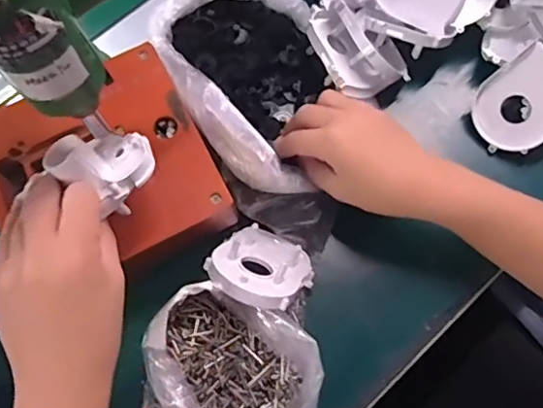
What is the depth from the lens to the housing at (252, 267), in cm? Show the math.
Opposite edges: (217, 246), (309, 289)
True size across the view ≈ 7.2 cm
Apparent size = sqrt((309 - 217)^2 + (289 - 246)^2) = 102 px
Focal length ≈ 550 px
Distance = focal length * true size / apparent size = 550 * 7.2 / 102 = 38.8 cm
